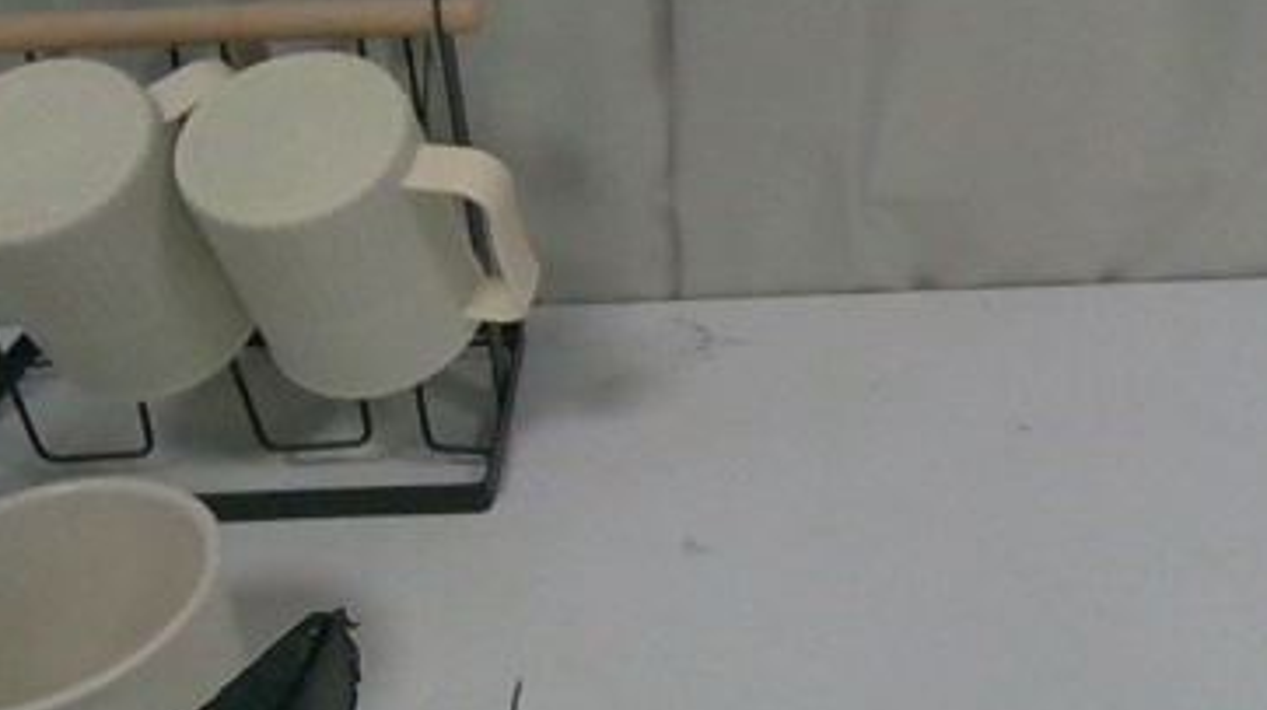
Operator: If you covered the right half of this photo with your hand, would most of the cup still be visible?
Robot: yes
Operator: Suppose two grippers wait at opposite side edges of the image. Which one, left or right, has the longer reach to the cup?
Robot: right
